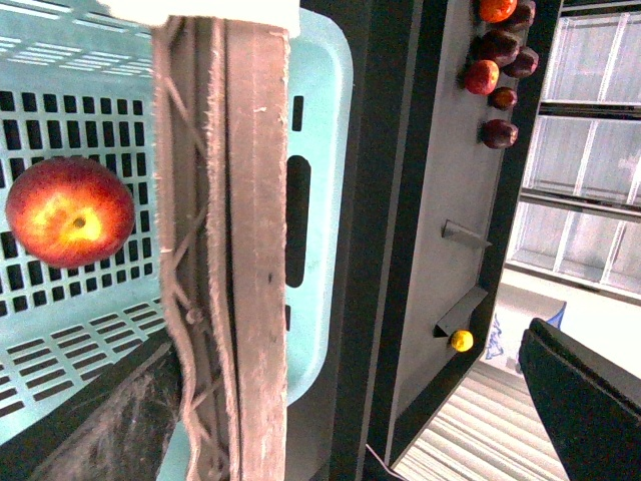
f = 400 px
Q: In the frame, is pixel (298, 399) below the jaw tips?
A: Yes
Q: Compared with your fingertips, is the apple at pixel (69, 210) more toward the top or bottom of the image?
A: Top
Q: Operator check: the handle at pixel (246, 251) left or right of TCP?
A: Left
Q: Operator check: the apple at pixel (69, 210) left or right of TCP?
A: Left
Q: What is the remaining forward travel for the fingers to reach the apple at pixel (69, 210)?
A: Approx. 6.1 in
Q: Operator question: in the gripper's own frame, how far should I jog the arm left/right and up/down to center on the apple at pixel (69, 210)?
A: 6.7 in to the left and 1.5 in down
